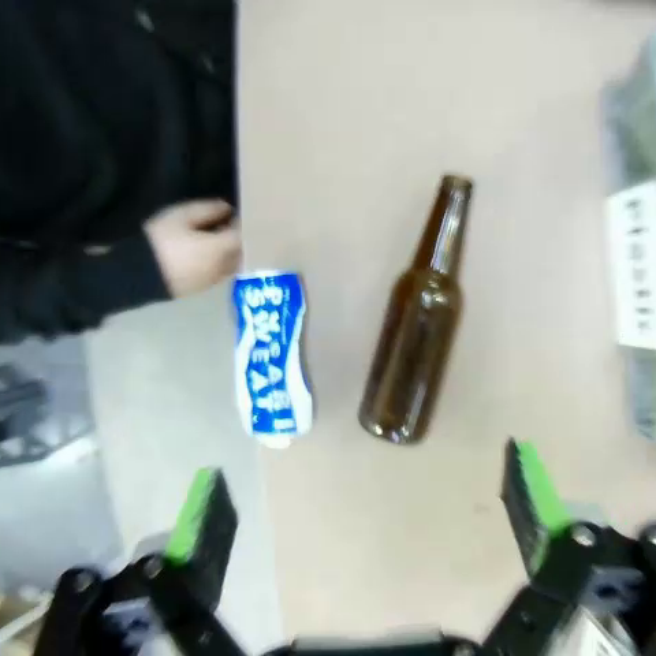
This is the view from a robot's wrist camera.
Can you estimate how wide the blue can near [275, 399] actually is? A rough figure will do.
0.05 m
